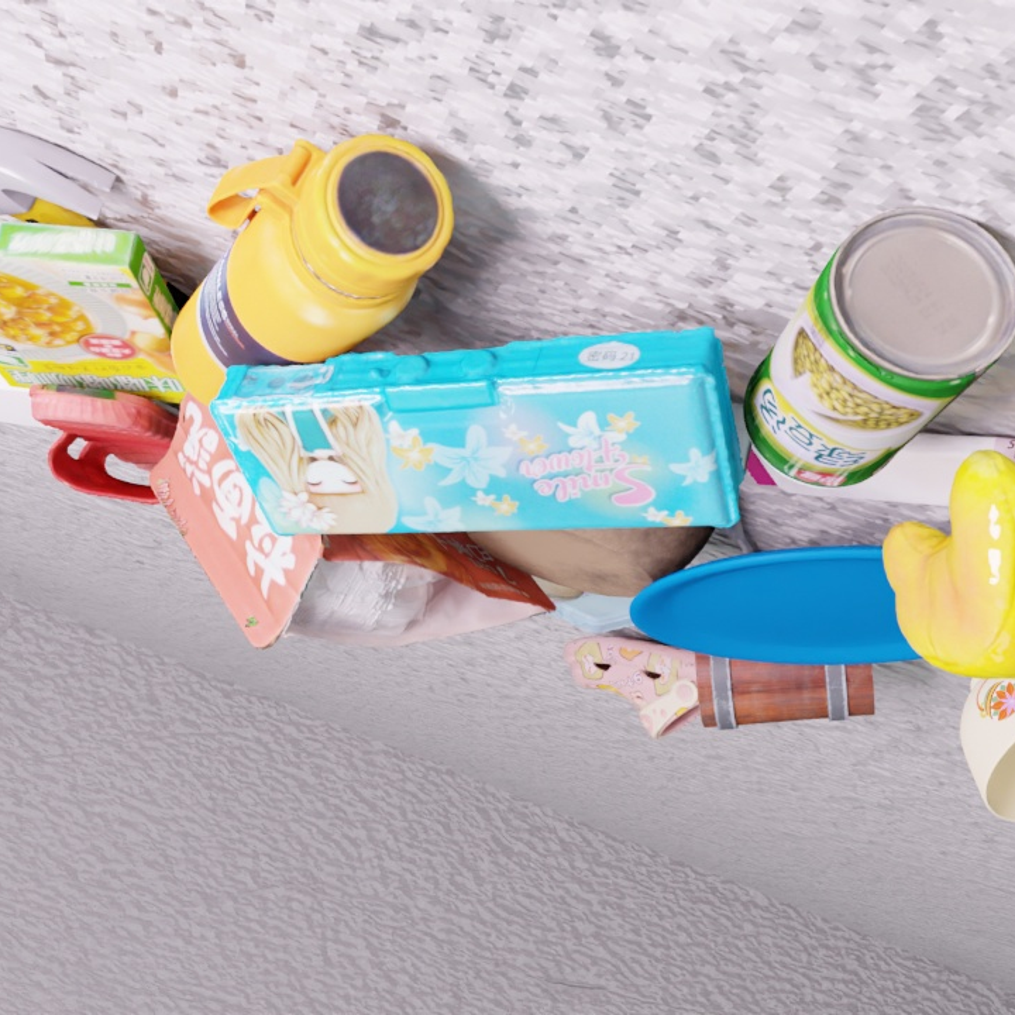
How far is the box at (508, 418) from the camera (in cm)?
60.9
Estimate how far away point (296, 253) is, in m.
0.573
